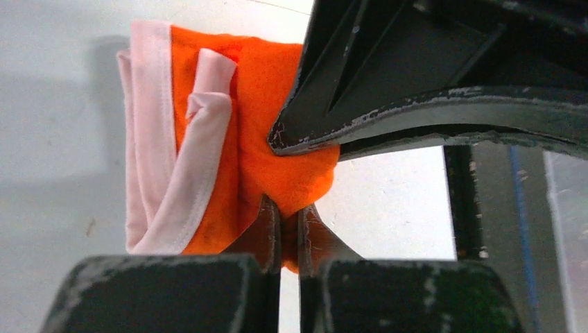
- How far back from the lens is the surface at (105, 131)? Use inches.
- 5 inches
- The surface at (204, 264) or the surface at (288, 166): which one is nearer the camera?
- the surface at (204, 264)
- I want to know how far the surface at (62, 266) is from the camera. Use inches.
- 5 inches
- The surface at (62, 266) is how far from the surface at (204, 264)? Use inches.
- 5 inches
